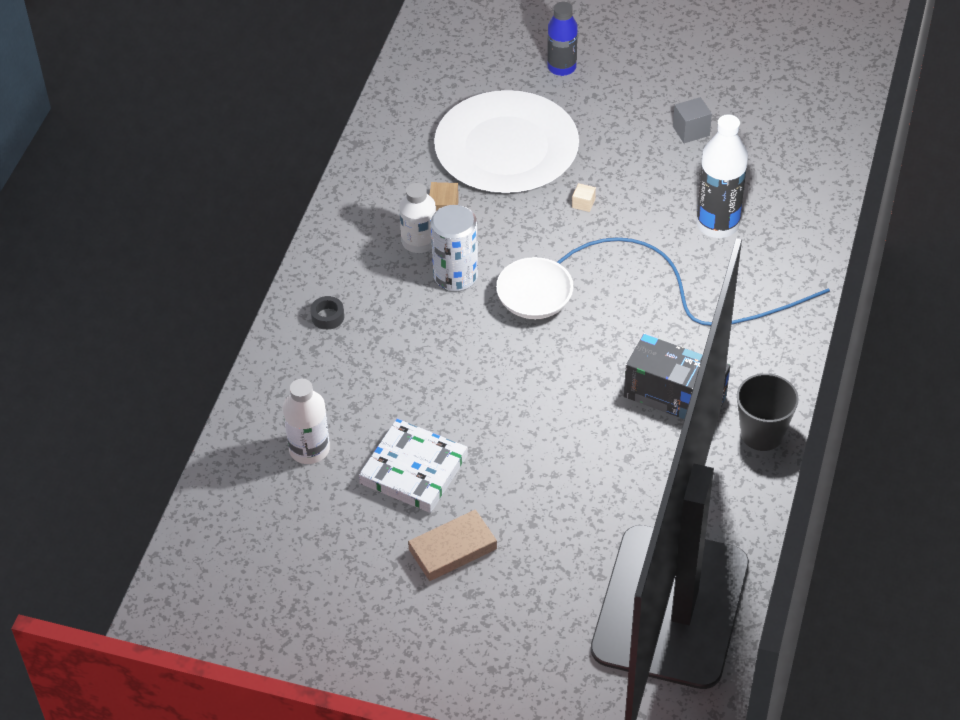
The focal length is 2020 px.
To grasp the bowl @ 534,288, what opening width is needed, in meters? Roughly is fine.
0.1

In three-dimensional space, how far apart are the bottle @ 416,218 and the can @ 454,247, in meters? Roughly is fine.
0.1

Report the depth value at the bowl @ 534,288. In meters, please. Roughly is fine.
3.0

